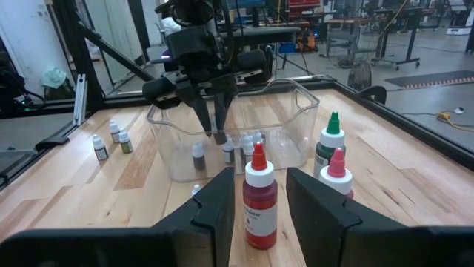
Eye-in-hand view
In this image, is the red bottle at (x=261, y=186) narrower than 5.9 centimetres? Yes
